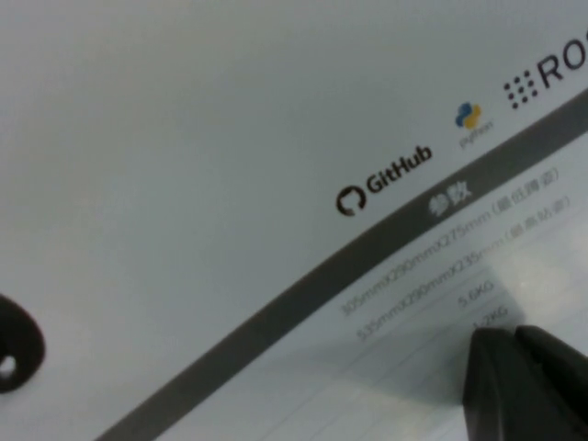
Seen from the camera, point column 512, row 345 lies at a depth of 9.9 cm.
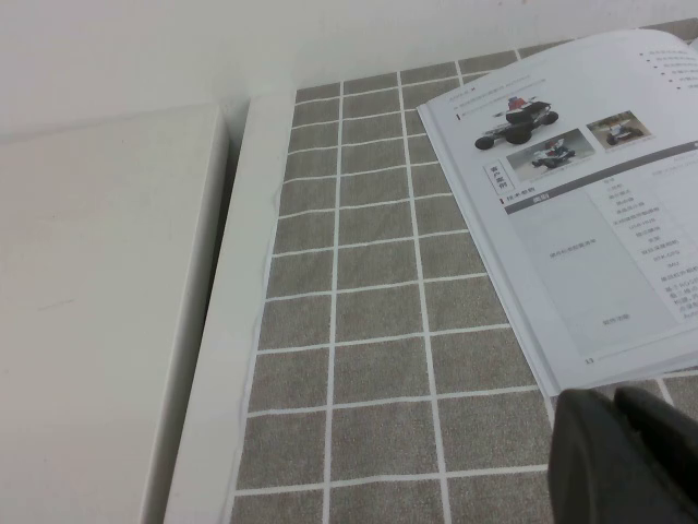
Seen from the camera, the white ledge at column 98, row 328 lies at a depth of 39.8 cm.
